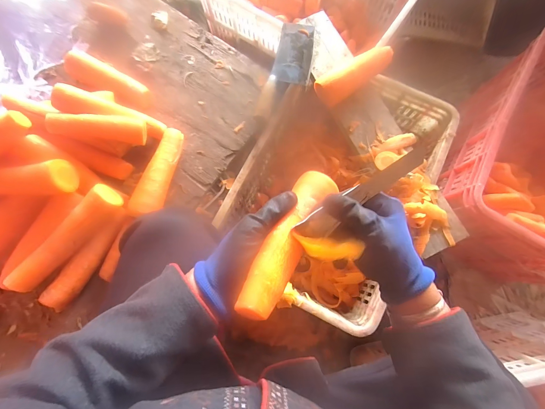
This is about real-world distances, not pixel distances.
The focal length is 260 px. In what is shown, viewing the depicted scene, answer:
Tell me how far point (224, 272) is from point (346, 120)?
1.282 ft

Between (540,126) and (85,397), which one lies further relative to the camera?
(540,126)

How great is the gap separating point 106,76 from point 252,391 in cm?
58.2

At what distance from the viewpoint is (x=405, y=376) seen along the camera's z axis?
0.929 ft

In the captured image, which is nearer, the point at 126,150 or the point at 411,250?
the point at 411,250

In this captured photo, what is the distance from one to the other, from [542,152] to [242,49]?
91.7cm

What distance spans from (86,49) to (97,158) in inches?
9.80

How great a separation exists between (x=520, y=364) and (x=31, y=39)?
117.8cm

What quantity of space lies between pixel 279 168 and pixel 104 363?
50.4 centimetres

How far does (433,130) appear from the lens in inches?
23.69

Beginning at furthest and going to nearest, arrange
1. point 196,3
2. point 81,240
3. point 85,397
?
point 196,3 → point 81,240 → point 85,397

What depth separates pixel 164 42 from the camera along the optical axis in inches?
22.24

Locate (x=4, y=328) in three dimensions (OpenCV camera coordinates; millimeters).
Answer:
(-462, 214, 441)

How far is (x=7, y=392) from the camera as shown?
0.673 feet

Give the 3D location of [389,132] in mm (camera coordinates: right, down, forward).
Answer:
(231, -142, 506)

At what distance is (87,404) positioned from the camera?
217 millimetres

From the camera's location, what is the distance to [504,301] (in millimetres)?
724

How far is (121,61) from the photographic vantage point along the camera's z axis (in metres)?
0.54

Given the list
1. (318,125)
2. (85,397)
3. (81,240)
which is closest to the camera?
(85,397)

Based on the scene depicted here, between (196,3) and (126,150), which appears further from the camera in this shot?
(196,3)

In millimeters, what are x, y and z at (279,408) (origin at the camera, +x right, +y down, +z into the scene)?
(6, 168, 211)

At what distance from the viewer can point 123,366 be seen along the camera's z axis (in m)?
0.23

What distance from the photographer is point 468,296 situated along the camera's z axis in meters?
0.72
